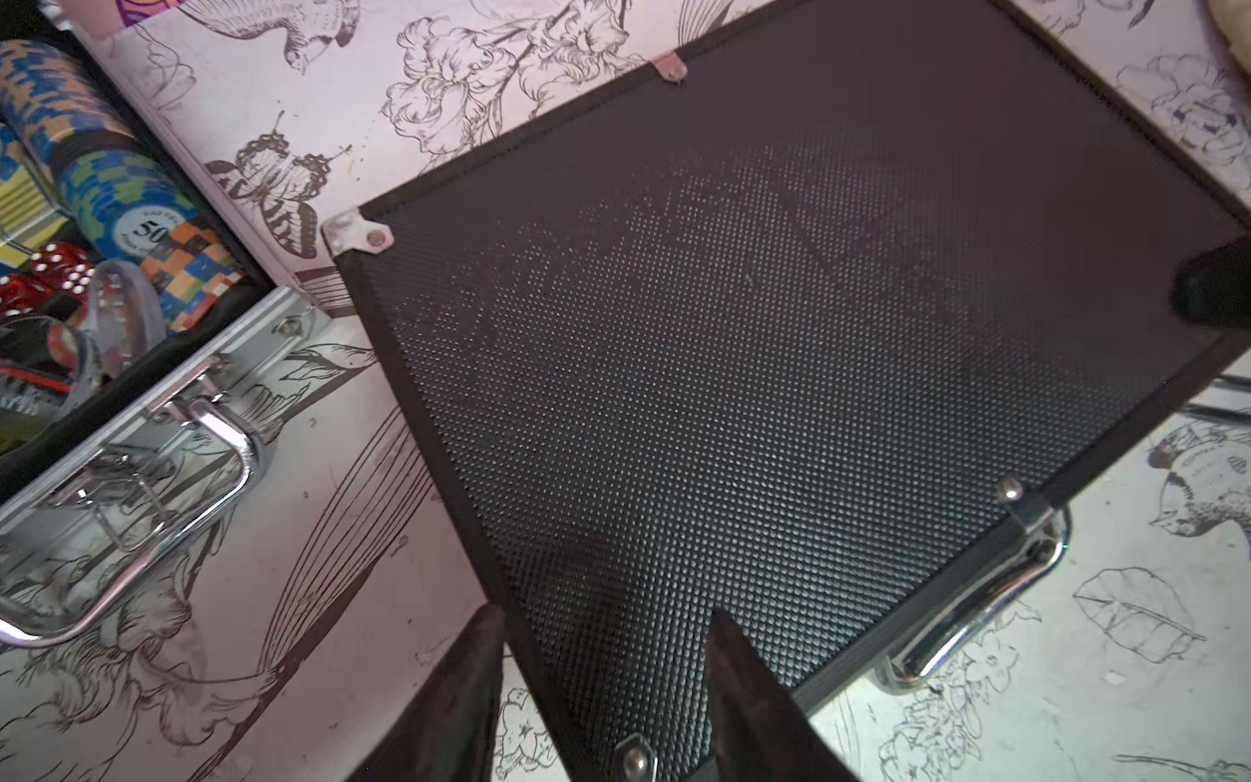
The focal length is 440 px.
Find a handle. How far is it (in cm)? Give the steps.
Position in the image: (905, 666)
Edge pixels: (885, 688), (1067, 522)
Span in the image = sqrt((1067 - 885)^2 + (688 - 522)^2) = 246 px
Actual span ≈ 10.2 cm
Distance from the camera = focal length * actual span / span in the image = 440 * 10.2 / 246 = 18.2 cm
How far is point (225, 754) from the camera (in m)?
0.163
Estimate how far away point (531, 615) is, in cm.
12.3
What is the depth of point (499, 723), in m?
0.069
